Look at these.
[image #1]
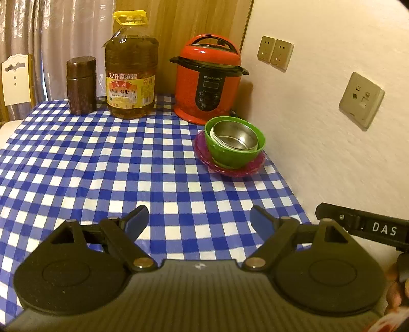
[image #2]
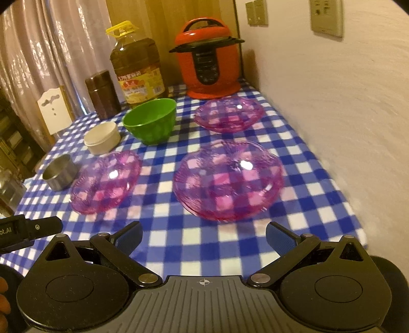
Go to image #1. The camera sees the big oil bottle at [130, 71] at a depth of 482 millimetres.
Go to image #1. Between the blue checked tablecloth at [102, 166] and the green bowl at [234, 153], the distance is 308 millimetres.
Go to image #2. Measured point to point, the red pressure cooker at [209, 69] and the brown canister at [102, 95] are 429 millimetres apart.
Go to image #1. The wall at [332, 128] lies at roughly 337 millimetres from the camera.
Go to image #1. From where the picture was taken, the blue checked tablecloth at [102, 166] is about 417 millimetres away.
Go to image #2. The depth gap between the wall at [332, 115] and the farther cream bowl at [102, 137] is 204 millimetres.
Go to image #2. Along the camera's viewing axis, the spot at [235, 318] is 41 millimetres out.
